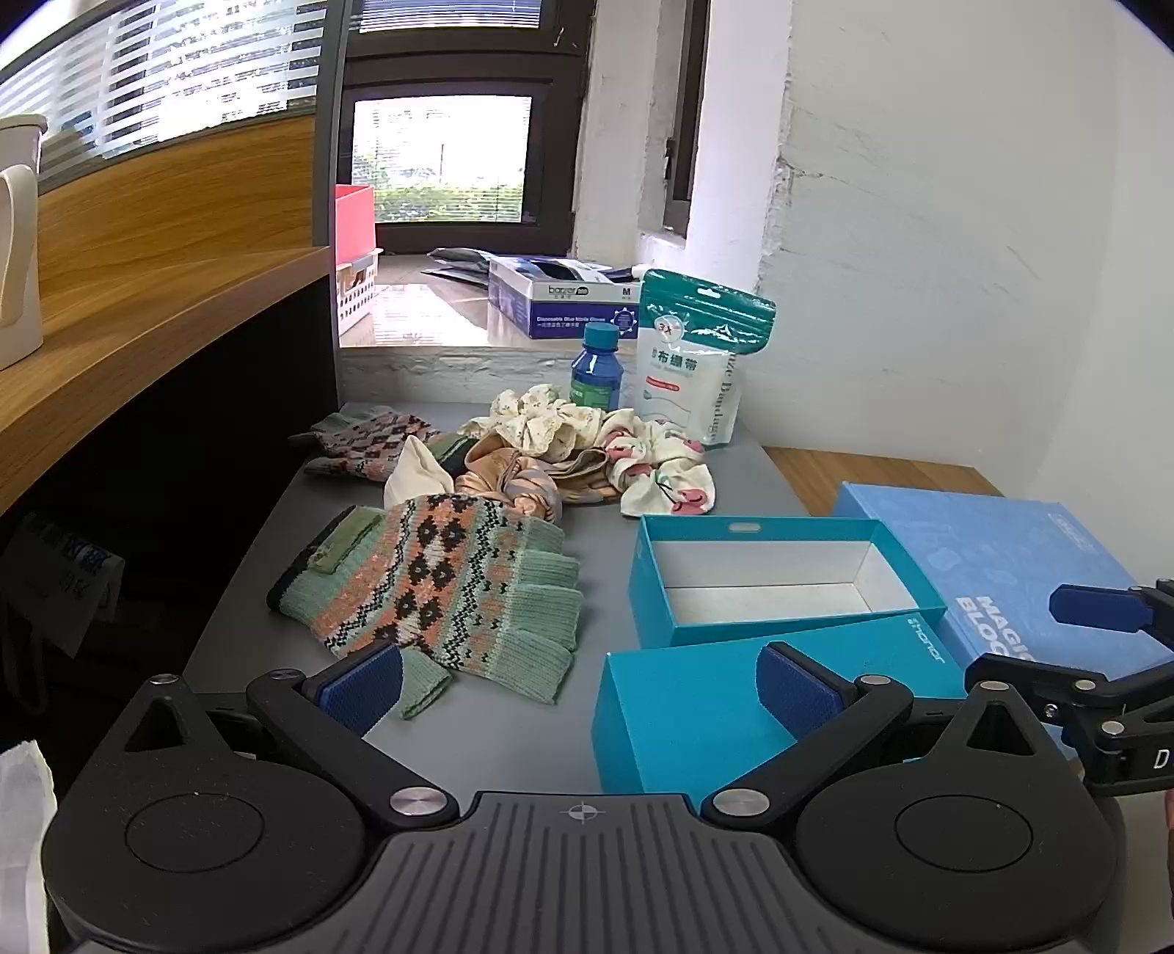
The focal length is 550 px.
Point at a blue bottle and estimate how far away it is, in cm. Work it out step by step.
Pixel: (595, 367)
Edges: (573, 363), (622, 367)
Size in the image = √((622 − 573)² + (367 − 363)²) = 49 px
Physical size ≈ 4.1 cm
Distance = focal length × physical size / size in the image = 550 × 4.1 / 49 = 46.0 cm
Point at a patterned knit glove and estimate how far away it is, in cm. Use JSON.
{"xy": [439, 580], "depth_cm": 27.0}
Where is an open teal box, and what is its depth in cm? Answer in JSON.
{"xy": [778, 580], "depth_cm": 31.8}
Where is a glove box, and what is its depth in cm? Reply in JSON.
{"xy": [558, 297], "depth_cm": 53.4}
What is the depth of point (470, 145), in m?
1.123
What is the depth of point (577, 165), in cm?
114.1
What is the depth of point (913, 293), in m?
0.505
